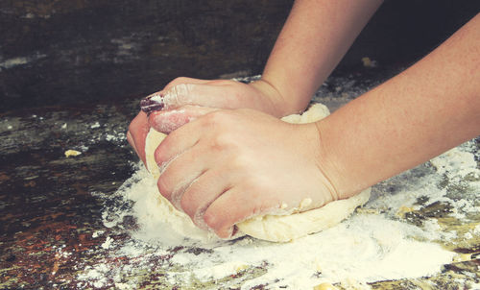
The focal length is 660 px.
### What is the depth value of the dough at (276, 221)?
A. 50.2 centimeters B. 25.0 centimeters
A

